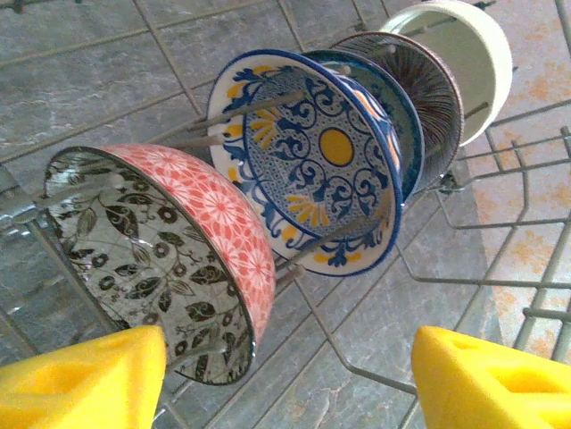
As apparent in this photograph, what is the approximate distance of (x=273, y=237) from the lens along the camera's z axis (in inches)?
8.71

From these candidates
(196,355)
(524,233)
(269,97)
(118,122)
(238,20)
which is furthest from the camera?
(524,233)

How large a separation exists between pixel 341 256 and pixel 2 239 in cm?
17.9

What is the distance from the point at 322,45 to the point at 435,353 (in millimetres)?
323

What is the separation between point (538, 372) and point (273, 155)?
0.586 ft

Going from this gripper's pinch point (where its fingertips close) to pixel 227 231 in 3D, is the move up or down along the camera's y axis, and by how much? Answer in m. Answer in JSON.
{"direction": "up", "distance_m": 0.029}

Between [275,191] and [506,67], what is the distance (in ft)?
0.60

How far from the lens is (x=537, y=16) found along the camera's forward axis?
446 millimetres

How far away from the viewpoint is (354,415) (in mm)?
304

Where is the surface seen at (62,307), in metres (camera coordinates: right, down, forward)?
(-0.125, 0.053, 0.191)

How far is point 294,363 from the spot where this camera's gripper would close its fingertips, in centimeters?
20.0

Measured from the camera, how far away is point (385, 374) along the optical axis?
33.2 centimetres

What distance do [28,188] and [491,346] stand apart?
22.2 cm

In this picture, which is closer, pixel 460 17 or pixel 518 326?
pixel 460 17

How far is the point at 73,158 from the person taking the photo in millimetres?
137

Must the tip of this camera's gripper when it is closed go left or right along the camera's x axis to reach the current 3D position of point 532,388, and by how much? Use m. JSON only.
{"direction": "right", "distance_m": 0.049}

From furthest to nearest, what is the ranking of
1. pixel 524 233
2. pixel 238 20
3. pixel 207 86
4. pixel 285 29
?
pixel 524 233
pixel 285 29
pixel 238 20
pixel 207 86

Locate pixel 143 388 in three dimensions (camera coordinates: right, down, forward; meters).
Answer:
(-0.034, 0.041, 0.081)

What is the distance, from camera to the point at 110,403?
67 mm

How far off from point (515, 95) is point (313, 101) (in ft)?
1.41

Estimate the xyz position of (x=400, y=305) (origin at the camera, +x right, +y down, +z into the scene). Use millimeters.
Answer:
(114, 96, 357)

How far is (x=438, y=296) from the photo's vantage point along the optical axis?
0.40 meters

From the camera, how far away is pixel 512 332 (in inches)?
20.53

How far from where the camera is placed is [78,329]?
0.636 feet

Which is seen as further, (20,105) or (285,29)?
(285,29)

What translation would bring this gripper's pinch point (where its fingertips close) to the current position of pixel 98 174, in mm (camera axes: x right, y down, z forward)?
(-83, -51, 58)
